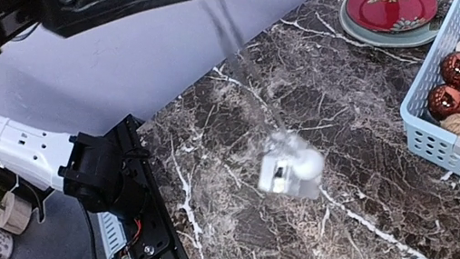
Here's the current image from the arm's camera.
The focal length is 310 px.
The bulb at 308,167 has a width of 4cm.
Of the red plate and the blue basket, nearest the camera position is the blue basket.
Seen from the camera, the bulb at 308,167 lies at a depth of 38cm.
